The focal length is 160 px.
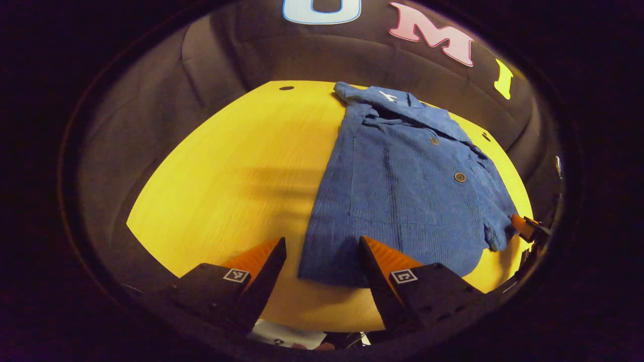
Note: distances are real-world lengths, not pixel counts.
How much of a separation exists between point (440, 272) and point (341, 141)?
252mm

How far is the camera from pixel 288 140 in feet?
0.900

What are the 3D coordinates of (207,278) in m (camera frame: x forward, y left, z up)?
(0.061, 0.067, -0.062)

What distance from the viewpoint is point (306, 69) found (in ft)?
1.490

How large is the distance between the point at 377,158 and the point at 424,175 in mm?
84

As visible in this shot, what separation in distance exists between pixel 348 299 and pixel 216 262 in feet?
0.507

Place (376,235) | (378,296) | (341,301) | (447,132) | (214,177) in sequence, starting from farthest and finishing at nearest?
(447,132), (214,177), (376,235), (341,301), (378,296)

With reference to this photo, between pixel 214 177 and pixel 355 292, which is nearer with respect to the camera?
pixel 355 292

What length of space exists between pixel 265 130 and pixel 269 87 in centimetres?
37.6

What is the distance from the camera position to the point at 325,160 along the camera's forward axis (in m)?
0.240

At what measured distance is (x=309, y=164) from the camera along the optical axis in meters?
0.235

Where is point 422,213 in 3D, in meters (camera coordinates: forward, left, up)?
(0.176, -0.130, -0.040)

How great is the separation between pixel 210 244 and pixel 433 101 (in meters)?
0.771

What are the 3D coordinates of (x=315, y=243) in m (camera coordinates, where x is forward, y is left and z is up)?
(0.160, 0.006, -0.069)

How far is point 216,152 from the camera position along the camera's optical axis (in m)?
0.257

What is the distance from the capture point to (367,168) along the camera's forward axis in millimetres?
227

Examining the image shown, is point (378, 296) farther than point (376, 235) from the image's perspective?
No

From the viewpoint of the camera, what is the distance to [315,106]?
36.5 centimetres

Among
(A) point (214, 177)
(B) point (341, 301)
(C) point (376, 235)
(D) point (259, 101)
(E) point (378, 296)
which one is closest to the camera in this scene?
(E) point (378, 296)

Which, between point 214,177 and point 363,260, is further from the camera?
point 214,177

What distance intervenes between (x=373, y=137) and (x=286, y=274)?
279 millimetres

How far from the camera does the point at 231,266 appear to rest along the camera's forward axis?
8.6 centimetres

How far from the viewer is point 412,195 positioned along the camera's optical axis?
7.62 inches
